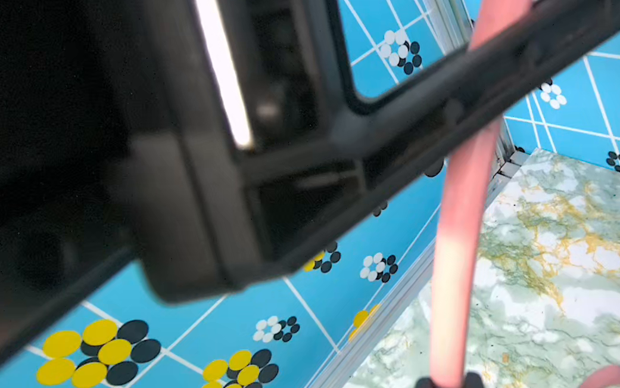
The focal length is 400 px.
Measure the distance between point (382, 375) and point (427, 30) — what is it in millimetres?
466

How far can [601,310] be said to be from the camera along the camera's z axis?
1.313ft

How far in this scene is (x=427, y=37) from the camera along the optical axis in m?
0.573

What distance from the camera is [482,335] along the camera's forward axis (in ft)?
1.573

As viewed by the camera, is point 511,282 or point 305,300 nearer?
point 511,282

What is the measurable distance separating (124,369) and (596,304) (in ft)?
1.827

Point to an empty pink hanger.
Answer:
[460, 256]

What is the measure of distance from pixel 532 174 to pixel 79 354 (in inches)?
24.55

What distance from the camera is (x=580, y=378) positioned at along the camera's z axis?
1.234 ft

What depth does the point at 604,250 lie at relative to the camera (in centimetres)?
43.7

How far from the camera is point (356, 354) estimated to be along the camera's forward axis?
2.012 feet

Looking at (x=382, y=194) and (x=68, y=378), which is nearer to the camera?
(x=382, y=194)

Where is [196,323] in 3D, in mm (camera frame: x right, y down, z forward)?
(-128, 148, 566)

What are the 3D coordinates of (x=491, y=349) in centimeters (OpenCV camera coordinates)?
(22.4, 18.2, 46.2)

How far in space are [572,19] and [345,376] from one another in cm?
60.7

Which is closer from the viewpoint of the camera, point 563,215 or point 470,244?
point 470,244

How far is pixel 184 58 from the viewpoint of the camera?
0.161 ft

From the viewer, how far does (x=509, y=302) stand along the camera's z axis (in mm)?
482
